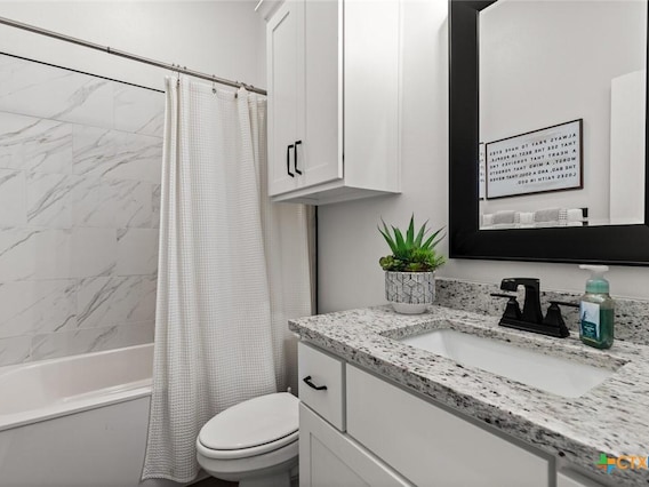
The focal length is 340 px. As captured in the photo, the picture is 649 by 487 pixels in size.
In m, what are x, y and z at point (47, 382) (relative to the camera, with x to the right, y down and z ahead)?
(-1.51, 0.76, 1.87)

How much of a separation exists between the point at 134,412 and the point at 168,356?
0.93 feet

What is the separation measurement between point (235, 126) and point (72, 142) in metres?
1.09

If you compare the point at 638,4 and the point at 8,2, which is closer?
the point at 638,4

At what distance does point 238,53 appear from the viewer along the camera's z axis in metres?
2.49

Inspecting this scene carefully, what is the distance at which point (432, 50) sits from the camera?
4.11ft

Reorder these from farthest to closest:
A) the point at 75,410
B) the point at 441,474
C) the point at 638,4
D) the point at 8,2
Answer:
the point at 8,2 → the point at 75,410 → the point at 638,4 → the point at 441,474

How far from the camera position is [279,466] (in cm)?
119

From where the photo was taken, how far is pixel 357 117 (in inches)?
48.9

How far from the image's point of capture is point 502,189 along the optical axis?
1.05 m

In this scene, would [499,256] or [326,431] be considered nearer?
[326,431]

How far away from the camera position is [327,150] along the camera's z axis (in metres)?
1.26

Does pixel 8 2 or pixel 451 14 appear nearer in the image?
pixel 451 14

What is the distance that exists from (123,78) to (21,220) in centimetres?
102

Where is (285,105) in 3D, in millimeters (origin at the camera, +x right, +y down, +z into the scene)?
(-172, -606, 1490)

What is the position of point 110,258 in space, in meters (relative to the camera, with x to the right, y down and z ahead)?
(-1.32, 0.09, 2.10)

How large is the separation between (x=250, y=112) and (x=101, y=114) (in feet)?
3.45

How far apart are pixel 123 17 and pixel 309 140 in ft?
5.54

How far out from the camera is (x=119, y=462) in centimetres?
143

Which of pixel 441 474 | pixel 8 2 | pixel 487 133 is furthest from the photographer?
pixel 8 2

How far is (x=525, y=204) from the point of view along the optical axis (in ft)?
3.28

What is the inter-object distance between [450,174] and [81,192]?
2065 mm

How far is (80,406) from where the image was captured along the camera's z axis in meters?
1.36
